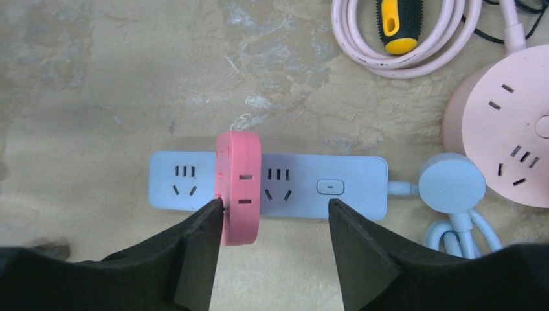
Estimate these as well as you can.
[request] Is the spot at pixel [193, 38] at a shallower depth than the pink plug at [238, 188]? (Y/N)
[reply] N
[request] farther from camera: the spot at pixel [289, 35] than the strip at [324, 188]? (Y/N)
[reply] Y
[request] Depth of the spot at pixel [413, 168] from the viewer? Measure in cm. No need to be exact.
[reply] 21 cm
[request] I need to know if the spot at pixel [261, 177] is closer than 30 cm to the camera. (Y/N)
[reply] Y
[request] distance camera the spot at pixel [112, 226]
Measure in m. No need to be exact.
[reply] 0.24 m
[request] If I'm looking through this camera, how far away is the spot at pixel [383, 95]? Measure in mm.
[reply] 214 mm
